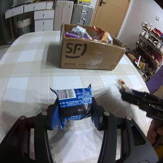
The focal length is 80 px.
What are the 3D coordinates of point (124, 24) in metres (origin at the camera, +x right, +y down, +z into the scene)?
(1.612, -2.006, 1.879)

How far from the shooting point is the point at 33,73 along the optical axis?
227 mm

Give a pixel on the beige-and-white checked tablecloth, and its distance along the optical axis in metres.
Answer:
(19, 70), 0.216 metres

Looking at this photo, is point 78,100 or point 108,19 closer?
point 78,100

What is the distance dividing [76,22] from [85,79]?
1.53 meters

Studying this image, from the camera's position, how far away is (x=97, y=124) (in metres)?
0.07

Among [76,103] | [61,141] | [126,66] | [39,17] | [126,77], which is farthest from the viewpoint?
[39,17]

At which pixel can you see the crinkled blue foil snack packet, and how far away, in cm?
(74, 99), 10.0 cm

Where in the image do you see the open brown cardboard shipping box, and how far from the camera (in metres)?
(90, 56), 0.239 metres

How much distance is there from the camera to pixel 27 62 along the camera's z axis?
0.25 meters

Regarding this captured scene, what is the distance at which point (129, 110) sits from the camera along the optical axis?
8.91 inches

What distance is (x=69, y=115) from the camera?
90 mm

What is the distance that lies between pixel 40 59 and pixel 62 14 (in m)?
1.41

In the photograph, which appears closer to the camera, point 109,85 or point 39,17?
point 109,85

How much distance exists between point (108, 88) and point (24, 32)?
6.273 ft

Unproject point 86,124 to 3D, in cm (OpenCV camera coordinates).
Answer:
(1.4, 11.2, 17.5)

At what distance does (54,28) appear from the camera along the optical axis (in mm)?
1249

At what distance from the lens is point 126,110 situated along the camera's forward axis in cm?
22.3

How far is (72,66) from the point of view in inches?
10.47

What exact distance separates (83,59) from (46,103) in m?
0.18
